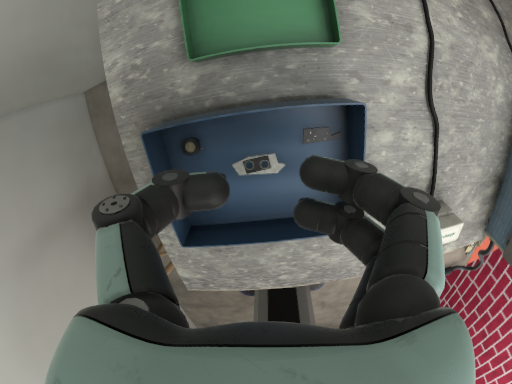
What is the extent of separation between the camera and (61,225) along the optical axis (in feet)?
2.271

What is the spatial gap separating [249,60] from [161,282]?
18.4 cm

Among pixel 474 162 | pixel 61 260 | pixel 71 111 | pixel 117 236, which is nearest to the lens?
pixel 117 236

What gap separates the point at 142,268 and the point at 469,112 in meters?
0.357

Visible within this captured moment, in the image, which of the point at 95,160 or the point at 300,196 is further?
the point at 95,160

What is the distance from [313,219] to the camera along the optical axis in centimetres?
13.1

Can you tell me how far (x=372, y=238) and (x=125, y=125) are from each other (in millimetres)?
247

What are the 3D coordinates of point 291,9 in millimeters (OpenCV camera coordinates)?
(31, -162, 140)

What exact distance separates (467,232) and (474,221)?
2.6cm

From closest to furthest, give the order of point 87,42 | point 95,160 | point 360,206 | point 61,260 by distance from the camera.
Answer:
point 360,206
point 87,42
point 61,260
point 95,160

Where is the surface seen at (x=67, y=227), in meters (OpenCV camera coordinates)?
(-0.888, 0.167, 0.728)

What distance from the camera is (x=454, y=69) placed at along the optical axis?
14.5 centimetres

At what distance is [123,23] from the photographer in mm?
142

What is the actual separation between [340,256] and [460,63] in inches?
12.21

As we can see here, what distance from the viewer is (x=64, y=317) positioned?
56.9cm

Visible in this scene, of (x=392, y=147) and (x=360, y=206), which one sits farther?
(x=392, y=147)

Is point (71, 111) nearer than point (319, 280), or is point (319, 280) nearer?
point (319, 280)

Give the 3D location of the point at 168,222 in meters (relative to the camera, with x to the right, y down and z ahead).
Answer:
(-0.048, 0.017, 0.111)

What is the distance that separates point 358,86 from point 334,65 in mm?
31

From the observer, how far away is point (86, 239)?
0.844 m

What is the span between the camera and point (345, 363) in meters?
0.022

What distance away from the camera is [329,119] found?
0.623ft

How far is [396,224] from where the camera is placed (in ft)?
0.224
